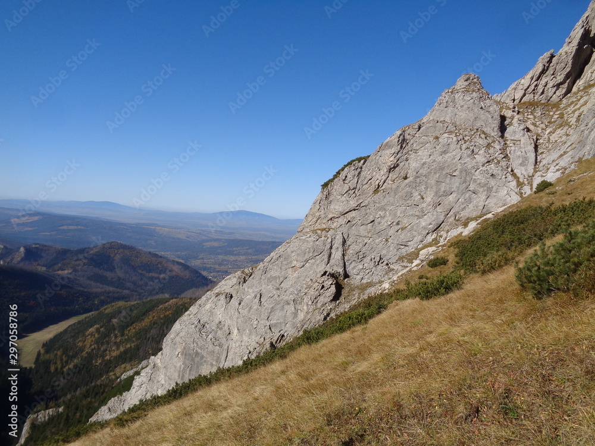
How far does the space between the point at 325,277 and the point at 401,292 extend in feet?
61.2

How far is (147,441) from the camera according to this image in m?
8.26

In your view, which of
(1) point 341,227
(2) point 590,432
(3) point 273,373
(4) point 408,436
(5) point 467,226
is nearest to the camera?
(2) point 590,432

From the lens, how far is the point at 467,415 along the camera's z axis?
4.19 m

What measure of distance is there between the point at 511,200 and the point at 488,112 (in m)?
16.5

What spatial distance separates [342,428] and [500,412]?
281cm

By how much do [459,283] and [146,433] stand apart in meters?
15.6

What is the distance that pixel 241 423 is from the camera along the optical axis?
6.85 metres

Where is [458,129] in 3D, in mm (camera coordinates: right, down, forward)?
(24953, -14437, 38594)

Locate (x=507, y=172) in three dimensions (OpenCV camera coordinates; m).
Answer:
(26.91, -6.43, 31.84)

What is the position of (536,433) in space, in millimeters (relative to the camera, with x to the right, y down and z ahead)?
(3347, 2939, 3479)

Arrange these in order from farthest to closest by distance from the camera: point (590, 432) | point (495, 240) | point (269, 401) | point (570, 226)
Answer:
point (495, 240), point (570, 226), point (269, 401), point (590, 432)

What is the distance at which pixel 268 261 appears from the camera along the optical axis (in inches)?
1783

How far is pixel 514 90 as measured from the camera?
4062cm

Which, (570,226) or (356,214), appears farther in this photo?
(356,214)

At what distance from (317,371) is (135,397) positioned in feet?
210

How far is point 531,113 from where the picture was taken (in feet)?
120

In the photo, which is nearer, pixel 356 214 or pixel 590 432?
pixel 590 432

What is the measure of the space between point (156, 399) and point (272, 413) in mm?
12842

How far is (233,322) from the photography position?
43781 mm

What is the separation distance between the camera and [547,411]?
12.2 feet

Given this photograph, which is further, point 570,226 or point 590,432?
point 570,226

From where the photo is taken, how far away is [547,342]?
4.99 meters
